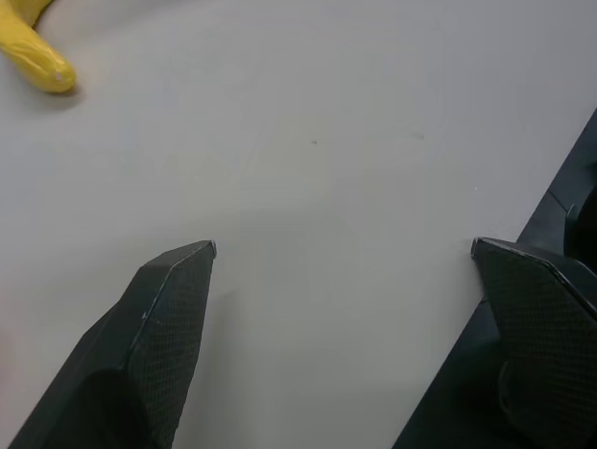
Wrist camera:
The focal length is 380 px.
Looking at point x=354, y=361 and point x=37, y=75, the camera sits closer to point x=354, y=361.
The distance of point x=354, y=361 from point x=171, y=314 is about 5.1 centimetres.
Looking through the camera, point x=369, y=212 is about 11.4 centimetres away.
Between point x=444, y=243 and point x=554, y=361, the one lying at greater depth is point x=444, y=243.
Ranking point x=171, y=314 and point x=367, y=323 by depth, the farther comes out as point x=367, y=323.
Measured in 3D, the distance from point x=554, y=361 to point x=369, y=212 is 6.0 centimetres.
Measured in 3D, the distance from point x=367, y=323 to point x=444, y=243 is 3.2 centimetres.
